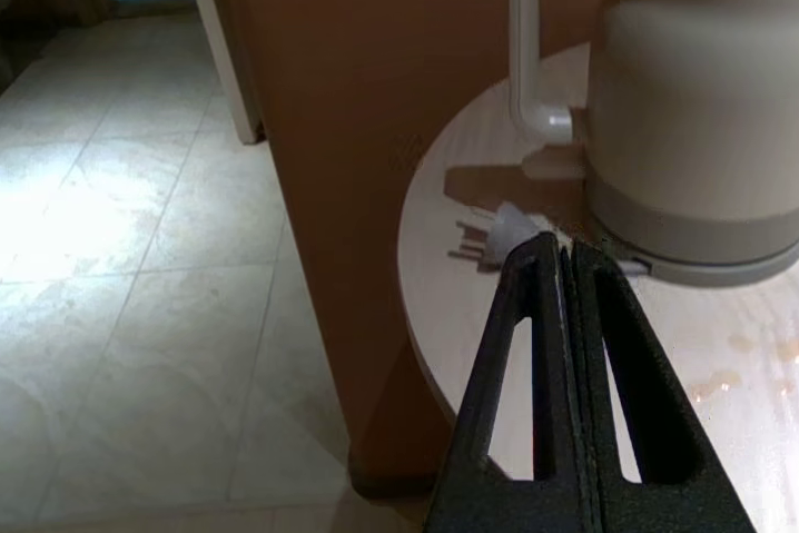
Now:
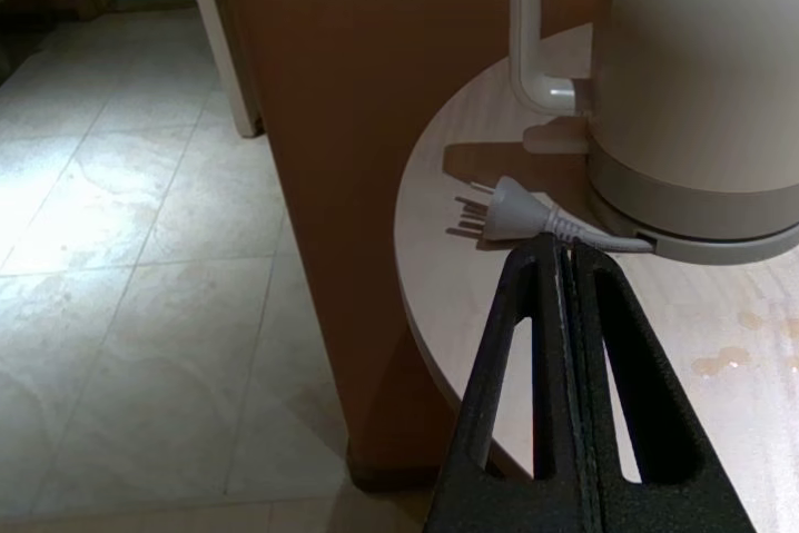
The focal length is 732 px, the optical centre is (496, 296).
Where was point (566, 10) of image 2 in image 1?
[567, 22]
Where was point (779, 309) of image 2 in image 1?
[769, 333]
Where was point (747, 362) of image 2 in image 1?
[738, 384]
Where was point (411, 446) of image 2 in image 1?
[411, 454]
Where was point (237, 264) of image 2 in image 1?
[239, 271]
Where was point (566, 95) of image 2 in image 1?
[564, 123]
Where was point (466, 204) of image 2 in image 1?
[467, 229]
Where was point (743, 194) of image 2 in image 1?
[735, 221]
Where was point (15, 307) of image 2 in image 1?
[18, 314]
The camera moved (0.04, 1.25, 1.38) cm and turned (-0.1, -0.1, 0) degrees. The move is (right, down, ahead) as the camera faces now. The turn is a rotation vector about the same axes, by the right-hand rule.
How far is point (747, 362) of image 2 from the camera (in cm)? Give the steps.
In image 1: (738, 384)
Lens distortion: small
Corrected for the turn = (738, 384) rotated by (0.1, 0.1, 0) degrees = (739, 383)
Parallax in y = 383 - 362 = 21 px
Pixels from centre = 383 - 296 = 87 px
Depth = (focal length * move down - pixels from centre * move ahead) / parallax = (732 * 1.25 - 87 * 1.38) / 21 = (915 - 120.06) / 21 = 794.94 / 21 = 37.9 cm
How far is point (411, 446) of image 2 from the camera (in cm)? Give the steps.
In image 1: (411, 454)
Lens distortion: small
Corrected for the turn = (411, 454) rotated by (0.1, 0.1, 0) degrees = (412, 453)
Parallax in y = 453 - 446 = 7 px, too small to triangulate
Depth by eye: about 117.2 cm
